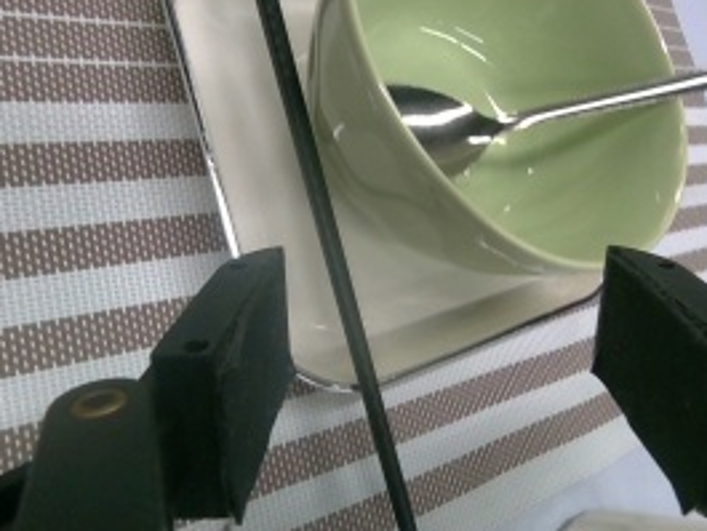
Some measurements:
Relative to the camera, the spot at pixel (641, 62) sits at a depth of 19 cm.
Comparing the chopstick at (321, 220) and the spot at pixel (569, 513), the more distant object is the spot at pixel (569, 513).
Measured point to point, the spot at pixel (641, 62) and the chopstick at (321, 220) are 12 cm apart.
